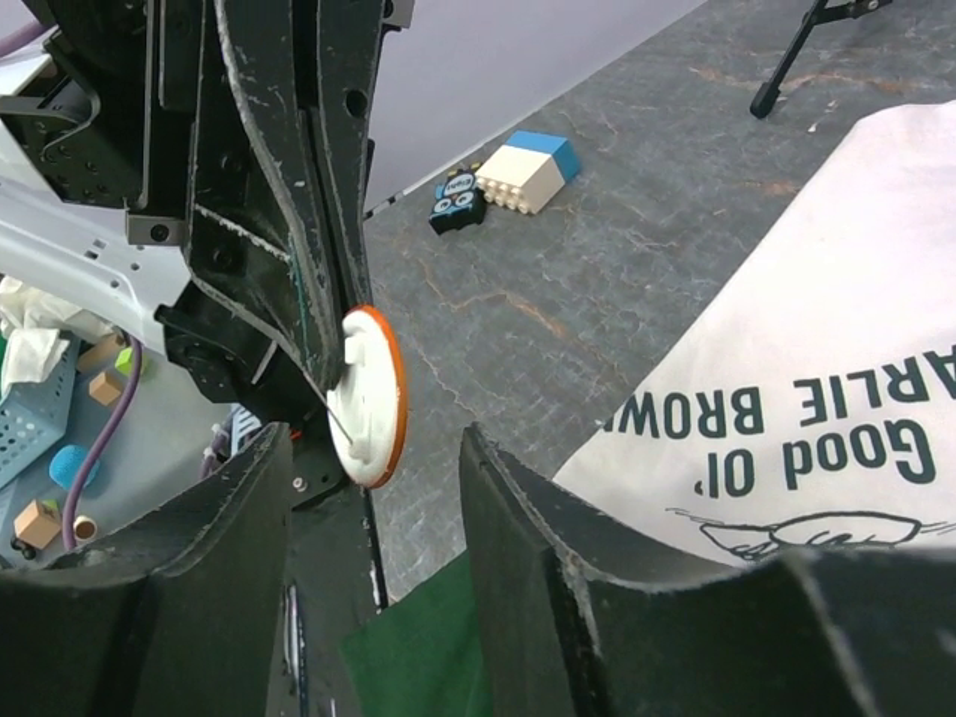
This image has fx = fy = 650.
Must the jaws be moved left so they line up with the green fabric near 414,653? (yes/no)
no
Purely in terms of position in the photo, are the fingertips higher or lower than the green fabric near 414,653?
higher
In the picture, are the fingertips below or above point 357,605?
above
